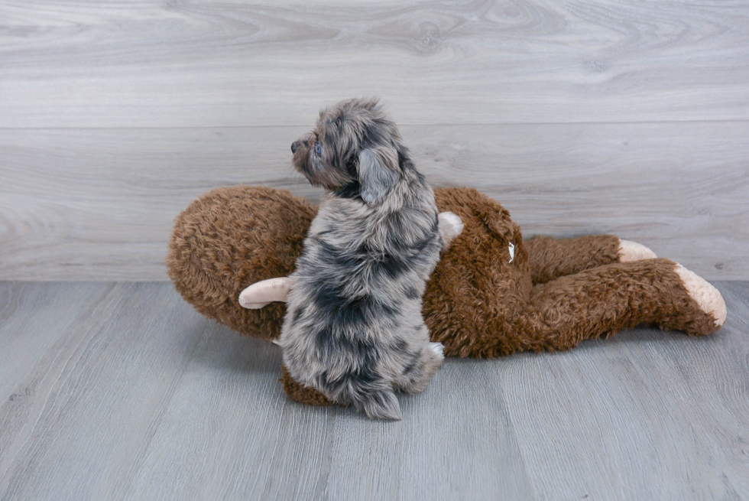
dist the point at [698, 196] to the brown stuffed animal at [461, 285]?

approx. 27.3 centimeters

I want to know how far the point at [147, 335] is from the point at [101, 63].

approx. 25.8 centimeters

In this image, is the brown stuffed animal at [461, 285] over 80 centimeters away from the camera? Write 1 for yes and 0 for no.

0

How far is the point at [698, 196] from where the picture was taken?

approx. 72.0 centimeters

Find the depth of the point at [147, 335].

approx. 69.0 centimeters

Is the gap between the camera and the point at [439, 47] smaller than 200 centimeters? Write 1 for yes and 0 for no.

1

